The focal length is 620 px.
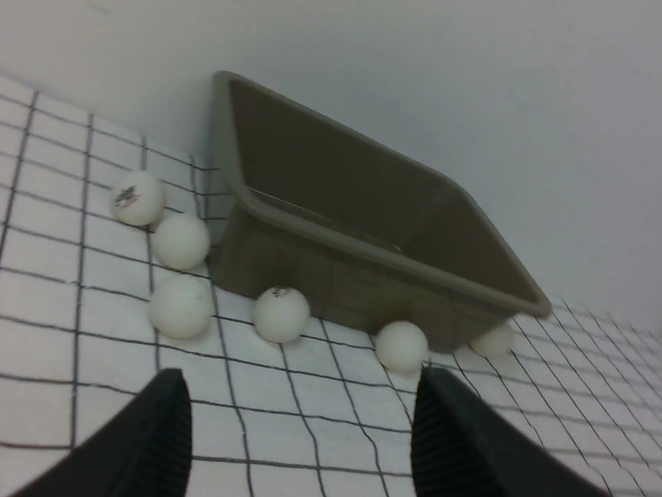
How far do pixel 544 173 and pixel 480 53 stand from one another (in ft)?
0.58

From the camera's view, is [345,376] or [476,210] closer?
[345,376]

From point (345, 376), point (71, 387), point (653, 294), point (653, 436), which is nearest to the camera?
point (71, 387)

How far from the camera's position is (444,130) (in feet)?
2.12

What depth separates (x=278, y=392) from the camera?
1.361ft

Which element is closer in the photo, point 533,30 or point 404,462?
point 404,462

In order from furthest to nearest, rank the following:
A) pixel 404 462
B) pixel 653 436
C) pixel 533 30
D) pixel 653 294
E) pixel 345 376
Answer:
1. pixel 653 294
2. pixel 653 436
3. pixel 533 30
4. pixel 345 376
5. pixel 404 462

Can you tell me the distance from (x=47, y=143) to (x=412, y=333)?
0.33 m

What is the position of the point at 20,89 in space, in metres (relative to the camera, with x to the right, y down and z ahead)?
(-0.267, -0.137, 0.524)

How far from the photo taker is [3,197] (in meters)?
0.42

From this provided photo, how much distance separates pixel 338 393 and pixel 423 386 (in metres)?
0.34

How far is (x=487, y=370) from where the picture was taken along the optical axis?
1.929 ft

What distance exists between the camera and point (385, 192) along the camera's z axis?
0.65 m

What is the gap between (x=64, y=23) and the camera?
19.80 inches

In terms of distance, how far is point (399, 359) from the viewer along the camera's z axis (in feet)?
1.60

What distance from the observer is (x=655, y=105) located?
2.240 feet

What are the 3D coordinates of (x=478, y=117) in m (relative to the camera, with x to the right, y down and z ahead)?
(0.149, -0.133, 0.644)

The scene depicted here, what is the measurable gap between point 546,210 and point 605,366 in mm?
192

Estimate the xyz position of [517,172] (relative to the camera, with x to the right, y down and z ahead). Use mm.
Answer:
(204, -83, 699)

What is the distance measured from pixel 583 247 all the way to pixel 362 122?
13.97 inches

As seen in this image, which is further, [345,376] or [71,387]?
[345,376]

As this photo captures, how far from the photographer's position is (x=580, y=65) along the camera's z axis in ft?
2.07

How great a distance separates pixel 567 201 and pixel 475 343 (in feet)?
0.82
